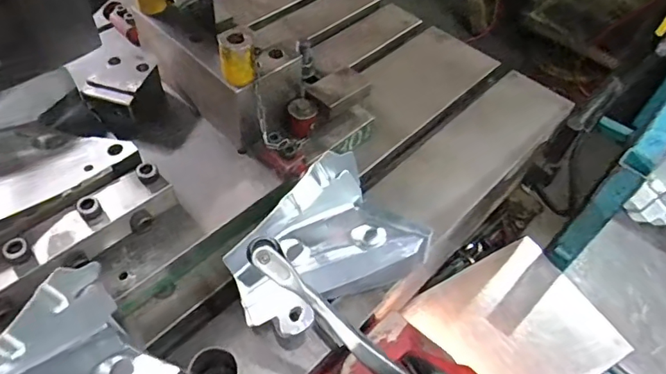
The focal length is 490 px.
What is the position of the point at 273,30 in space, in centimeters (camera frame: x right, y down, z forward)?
(-11.0, -28.8, 87.9)

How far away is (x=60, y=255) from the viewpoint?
1.646ft

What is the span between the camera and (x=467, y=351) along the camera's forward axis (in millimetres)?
859

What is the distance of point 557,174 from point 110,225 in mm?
765

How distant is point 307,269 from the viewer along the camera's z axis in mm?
544

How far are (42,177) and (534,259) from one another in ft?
2.535

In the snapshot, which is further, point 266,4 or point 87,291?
point 266,4

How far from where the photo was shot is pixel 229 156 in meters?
0.645

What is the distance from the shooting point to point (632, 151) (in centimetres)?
74.1

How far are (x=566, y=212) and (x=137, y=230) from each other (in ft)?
2.613

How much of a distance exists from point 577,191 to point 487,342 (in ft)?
1.081

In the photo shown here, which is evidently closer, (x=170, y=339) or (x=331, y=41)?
(x=170, y=339)

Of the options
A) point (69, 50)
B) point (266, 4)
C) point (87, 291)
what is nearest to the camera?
point (69, 50)

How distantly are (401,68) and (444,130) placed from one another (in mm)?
208

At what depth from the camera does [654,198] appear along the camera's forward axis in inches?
47.76

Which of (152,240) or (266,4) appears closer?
(152,240)

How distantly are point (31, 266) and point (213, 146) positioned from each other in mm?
256

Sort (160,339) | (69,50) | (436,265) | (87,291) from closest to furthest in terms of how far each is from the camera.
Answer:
(69,50), (87,291), (160,339), (436,265)

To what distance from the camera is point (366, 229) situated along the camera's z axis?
578mm

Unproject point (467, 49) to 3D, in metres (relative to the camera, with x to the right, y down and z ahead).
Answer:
(0.248, -0.258, 0.923)

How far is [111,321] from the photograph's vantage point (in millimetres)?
490

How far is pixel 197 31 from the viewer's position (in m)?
0.676

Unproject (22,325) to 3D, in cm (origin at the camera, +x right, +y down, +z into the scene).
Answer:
(-28.1, 12.5, 43.6)
